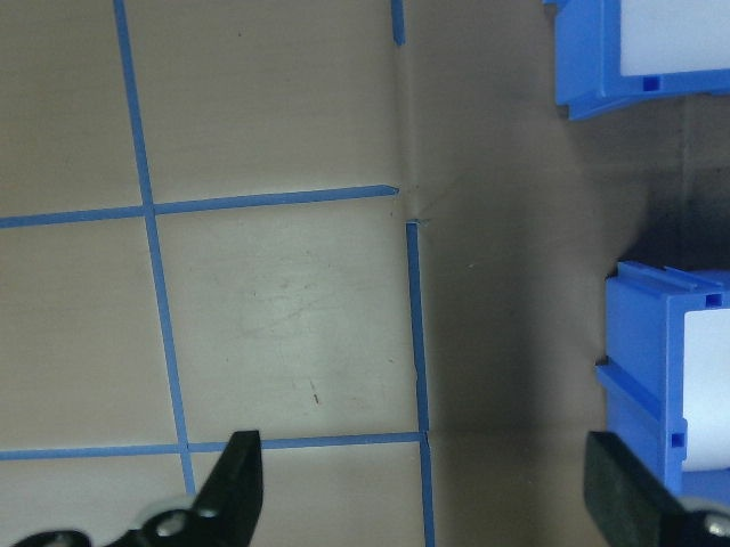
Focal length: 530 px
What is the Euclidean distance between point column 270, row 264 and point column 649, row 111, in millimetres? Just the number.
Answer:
356
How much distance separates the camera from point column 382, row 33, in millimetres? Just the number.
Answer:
448
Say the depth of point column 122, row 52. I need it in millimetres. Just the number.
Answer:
463
